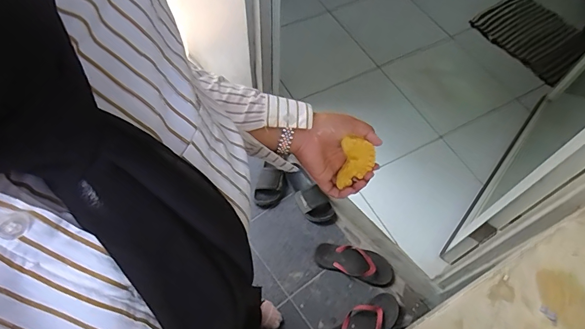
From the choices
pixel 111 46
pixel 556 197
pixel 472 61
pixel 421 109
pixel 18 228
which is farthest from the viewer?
pixel 472 61

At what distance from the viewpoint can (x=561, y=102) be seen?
156.8 cm

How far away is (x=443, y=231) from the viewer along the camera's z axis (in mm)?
1434

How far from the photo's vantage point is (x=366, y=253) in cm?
127.9

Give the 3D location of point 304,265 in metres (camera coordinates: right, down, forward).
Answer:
(0.041, 0.339, 1.295)

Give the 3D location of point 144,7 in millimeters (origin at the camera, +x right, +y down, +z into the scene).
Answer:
(-87, -92, 225)

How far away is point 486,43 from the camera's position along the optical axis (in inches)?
65.11

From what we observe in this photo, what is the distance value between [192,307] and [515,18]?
6.184ft

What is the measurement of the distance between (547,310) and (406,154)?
107.5 centimetres

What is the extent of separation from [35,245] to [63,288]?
0.02m

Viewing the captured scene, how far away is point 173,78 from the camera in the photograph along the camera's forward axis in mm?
235

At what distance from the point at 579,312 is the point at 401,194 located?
1.08m

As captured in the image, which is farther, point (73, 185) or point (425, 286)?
point (425, 286)

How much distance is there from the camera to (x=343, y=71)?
5.656 feet

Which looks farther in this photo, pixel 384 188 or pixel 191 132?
pixel 384 188

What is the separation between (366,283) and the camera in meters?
1.25

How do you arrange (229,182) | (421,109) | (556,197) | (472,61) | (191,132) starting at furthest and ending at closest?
1. (472,61)
2. (421,109)
3. (556,197)
4. (229,182)
5. (191,132)

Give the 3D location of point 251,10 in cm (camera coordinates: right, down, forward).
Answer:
(-11.8, -44.6, 111.6)

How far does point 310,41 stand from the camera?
1820 millimetres

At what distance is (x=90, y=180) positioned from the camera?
0.563 feet

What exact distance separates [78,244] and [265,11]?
3.468ft

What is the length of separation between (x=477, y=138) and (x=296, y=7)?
103.1 cm
